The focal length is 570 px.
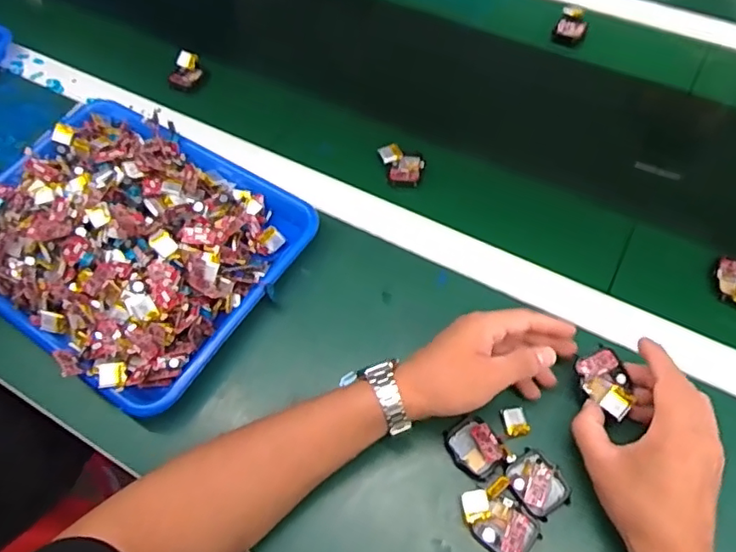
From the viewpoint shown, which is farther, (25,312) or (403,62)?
(403,62)

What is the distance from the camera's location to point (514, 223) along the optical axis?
60.4 cm

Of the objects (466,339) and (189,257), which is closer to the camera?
(466,339)

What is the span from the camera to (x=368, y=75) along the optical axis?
128.5cm

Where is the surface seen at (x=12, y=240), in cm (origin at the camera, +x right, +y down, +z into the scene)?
(-33.3, -3.3, 52.9)

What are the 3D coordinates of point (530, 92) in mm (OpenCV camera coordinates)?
(355, -399, 1232)

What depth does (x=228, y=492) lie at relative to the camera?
395mm

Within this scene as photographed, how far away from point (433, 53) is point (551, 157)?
1.148 feet

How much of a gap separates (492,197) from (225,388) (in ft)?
1.084

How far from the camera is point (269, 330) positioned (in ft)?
1.698

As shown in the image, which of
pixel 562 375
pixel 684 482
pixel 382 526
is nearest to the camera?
pixel 684 482

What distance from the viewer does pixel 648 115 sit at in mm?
1105

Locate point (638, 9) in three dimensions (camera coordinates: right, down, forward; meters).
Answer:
(0.340, -0.334, 0.710)

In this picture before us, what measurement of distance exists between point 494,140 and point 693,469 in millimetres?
1062

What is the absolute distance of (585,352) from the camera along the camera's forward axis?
455 mm

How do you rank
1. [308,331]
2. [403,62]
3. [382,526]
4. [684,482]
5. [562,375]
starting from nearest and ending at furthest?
[684,482], [382,526], [562,375], [308,331], [403,62]

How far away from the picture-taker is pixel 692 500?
1.190 feet

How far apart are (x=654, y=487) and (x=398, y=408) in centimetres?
17.5

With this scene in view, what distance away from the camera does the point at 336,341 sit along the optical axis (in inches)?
20.45

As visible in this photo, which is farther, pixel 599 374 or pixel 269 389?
pixel 269 389

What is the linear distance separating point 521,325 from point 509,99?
0.946 m

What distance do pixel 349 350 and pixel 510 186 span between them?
0.245 m

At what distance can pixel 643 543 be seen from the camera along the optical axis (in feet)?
1.197
